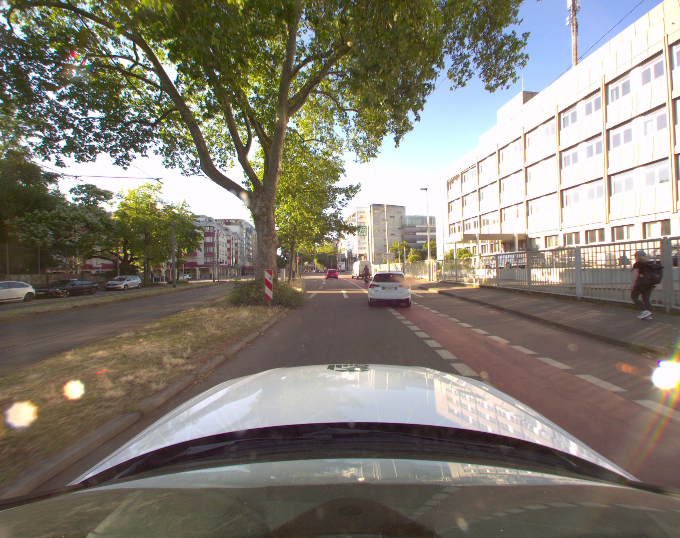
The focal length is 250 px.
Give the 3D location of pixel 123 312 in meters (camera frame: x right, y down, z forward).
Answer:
(-9.24, 1.85, 10.63)

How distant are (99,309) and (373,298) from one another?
1297cm

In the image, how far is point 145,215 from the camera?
33144mm

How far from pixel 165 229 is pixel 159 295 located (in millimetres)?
19014

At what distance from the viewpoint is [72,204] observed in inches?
1151

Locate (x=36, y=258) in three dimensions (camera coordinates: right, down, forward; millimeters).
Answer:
(-34391, -1000, 28408)

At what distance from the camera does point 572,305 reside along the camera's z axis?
8.37 m

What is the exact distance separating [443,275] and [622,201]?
809 inches

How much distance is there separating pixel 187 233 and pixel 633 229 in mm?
56184

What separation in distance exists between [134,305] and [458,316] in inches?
597

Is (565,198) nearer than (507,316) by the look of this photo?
No

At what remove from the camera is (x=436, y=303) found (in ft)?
36.2

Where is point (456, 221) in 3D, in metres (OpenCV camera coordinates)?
(22.59, -9.07, 51.22)

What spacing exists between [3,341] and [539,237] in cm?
4477

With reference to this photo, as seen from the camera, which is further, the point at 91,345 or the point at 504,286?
the point at 504,286

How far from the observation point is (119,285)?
26737 mm

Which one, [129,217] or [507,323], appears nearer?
[507,323]

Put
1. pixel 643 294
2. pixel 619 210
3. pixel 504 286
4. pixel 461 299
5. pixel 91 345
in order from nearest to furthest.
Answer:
pixel 91 345
pixel 643 294
pixel 461 299
pixel 504 286
pixel 619 210

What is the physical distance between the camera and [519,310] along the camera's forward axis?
27.5 ft

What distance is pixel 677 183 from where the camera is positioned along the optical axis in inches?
842

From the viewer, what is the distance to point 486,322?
7261mm

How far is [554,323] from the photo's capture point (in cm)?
674

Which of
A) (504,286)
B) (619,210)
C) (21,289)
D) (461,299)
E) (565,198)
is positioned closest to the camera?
(461,299)
